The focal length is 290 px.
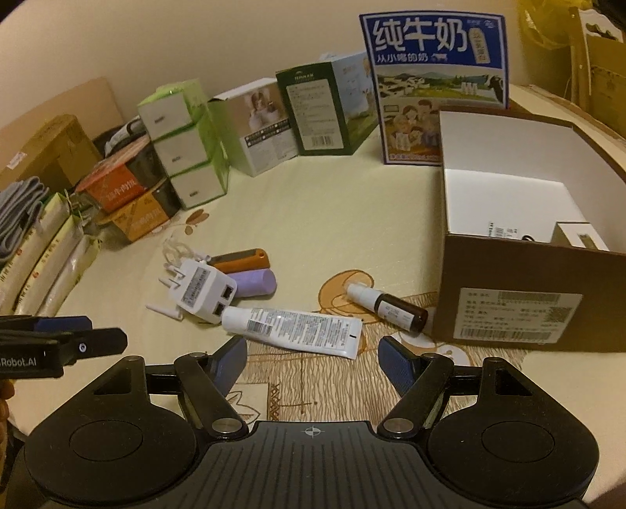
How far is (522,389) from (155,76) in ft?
5.12

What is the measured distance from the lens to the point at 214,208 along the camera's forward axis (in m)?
0.54

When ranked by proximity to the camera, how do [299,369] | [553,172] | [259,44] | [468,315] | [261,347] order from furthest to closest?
[259,44], [553,172], [261,347], [299,369], [468,315]

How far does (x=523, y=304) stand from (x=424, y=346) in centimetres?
9.8

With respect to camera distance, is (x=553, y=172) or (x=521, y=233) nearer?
(x=521, y=233)

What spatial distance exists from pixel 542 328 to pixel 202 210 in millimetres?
569

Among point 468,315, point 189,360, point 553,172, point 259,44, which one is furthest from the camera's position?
point 259,44

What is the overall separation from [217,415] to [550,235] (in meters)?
0.41

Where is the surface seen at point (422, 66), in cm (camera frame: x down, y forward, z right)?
(-31.5, 34.6, 16.9)

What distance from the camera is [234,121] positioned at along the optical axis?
1.671 feet

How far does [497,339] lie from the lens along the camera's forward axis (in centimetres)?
20.8

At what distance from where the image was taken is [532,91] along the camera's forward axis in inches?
30.80

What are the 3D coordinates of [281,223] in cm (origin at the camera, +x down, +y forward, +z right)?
(-7.3, 43.9, -4.7)

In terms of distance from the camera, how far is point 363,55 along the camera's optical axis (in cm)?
54.8

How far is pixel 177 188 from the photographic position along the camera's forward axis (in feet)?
1.75

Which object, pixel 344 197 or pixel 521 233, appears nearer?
pixel 521 233

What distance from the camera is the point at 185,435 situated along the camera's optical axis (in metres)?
0.05

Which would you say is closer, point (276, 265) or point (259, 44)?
point (276, 265)

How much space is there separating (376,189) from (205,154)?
0.32 m

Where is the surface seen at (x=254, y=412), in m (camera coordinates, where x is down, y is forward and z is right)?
(0.124, 0.233, -0.051)

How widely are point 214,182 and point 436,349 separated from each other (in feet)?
1.64

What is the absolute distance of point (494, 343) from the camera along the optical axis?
0.21 m

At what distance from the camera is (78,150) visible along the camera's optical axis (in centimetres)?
60.7
